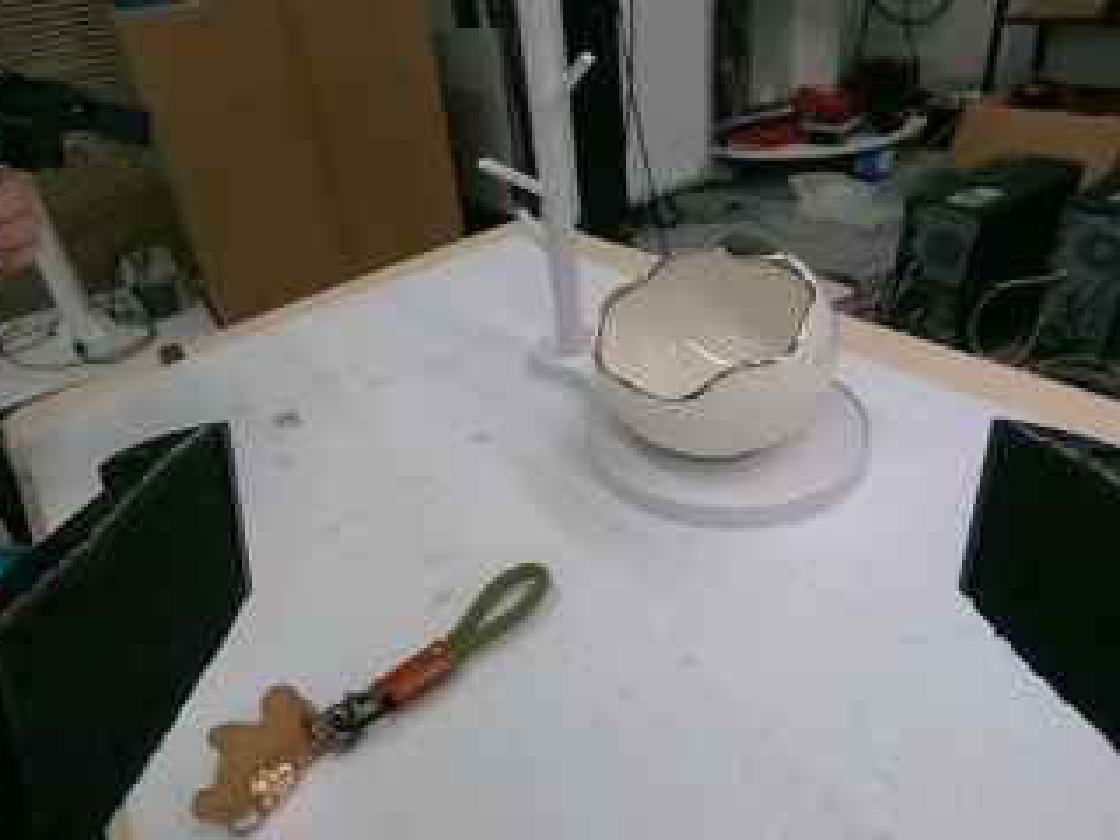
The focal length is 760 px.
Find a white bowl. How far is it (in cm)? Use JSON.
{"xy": [715, 344], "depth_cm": 46.2}
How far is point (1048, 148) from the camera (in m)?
2.15
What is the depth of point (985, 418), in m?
0.46
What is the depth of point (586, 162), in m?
1.60
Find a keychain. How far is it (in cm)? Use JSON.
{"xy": [267, 750], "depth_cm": 32.2}
